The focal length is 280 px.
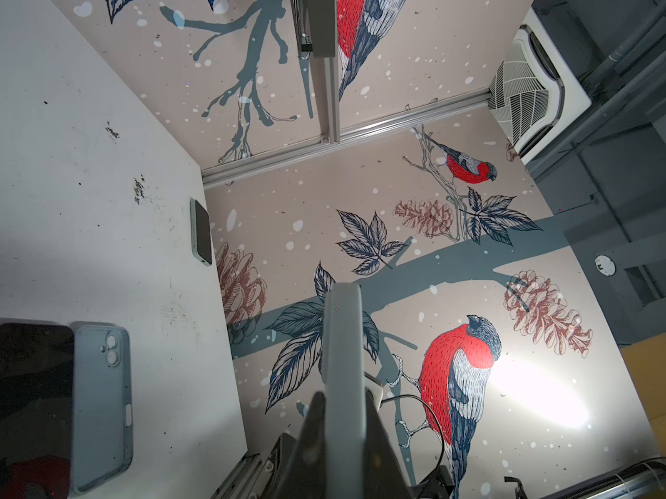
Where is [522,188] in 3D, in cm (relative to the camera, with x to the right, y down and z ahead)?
(55.3, -16.7, 80.3)

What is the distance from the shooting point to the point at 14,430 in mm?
232

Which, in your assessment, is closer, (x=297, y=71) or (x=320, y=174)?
(x=297, y=71)

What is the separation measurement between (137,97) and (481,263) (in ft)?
2.95

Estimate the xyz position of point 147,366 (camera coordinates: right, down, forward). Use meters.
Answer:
(-0.261, 0.155, 0.408)

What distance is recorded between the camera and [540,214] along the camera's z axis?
0.78m

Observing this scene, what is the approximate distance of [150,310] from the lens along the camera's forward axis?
44.5 centimetres

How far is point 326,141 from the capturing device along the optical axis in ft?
2.88

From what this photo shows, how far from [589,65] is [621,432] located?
2.17 m

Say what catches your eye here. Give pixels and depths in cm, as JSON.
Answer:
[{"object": "dark-screened phone", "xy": [24, 411], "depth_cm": 24.2}]

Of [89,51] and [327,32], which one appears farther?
[89,51]

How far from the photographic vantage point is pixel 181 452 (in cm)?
42.9

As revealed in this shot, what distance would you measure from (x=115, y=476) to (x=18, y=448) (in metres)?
0.11

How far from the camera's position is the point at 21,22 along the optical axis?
1.145ft

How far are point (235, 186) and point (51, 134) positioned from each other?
53.7 cm

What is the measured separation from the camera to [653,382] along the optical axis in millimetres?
1033

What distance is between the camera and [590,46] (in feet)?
5.98
